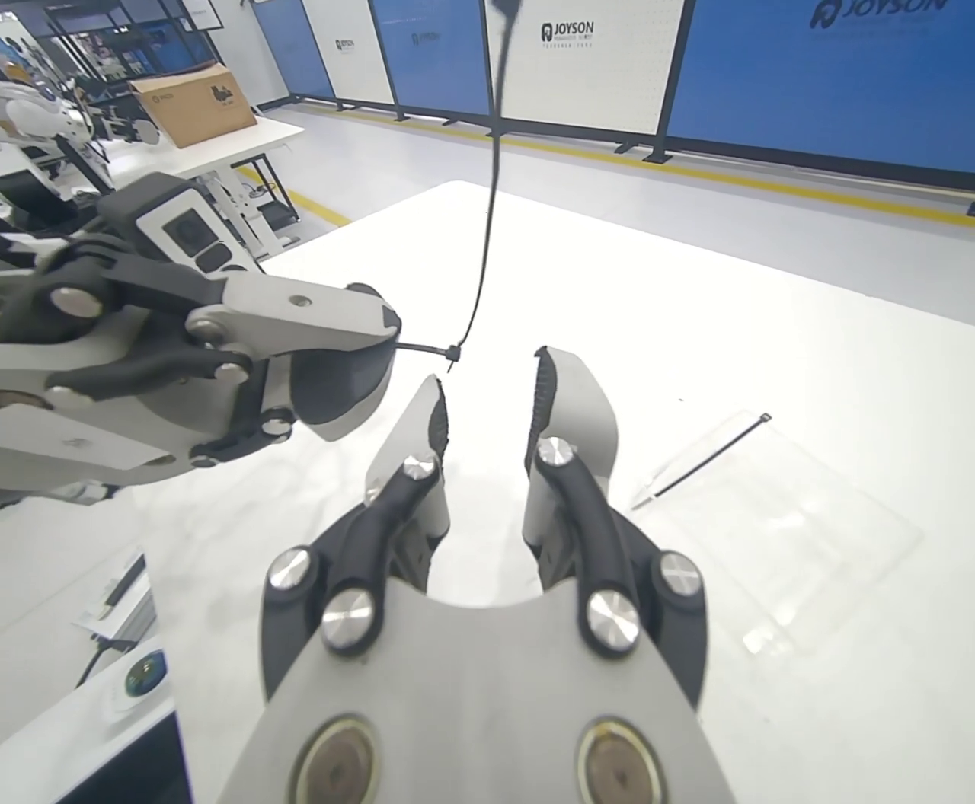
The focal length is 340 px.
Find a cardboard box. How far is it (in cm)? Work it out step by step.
Pixel: (201, 104)
Endpoints: (150, 116), (239, 88)
Span in pixels = √((239 − 150)² + (116 − 88)²) = 93 px
Real span ≈ 30.1 cm
Distance from the camera = focal length × real span ÷ span in pixels = 340 × 30.1 ÷ 93 = 110.0 cm
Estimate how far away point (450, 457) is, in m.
0.265
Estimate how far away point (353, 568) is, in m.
0.063
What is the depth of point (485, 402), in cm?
29.7
